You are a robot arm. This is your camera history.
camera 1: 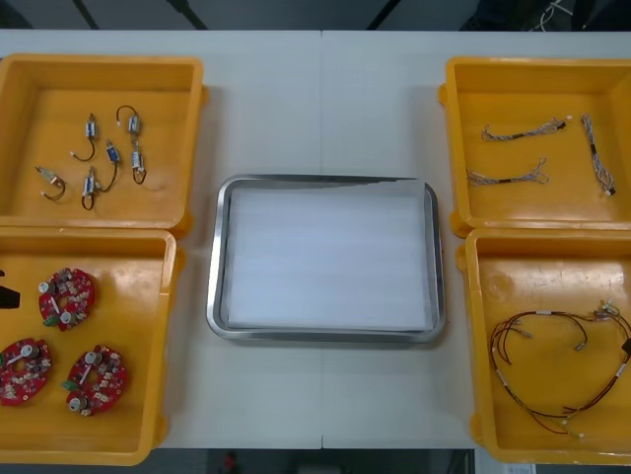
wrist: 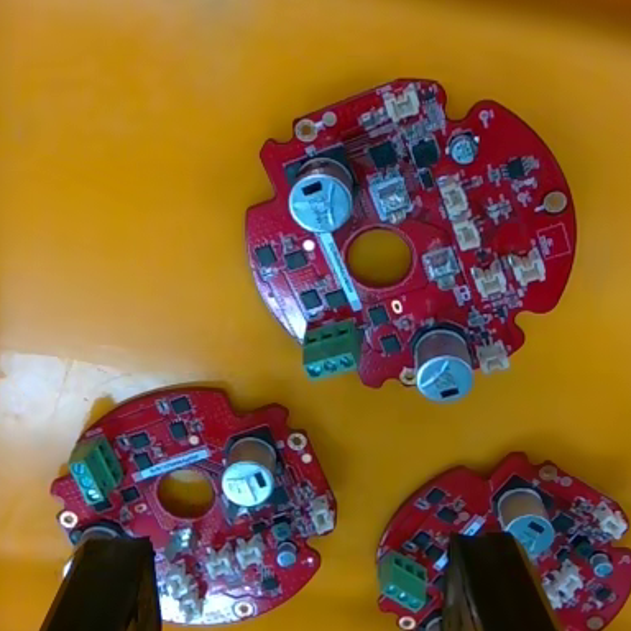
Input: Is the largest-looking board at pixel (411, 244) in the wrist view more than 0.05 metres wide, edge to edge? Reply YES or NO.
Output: YES.
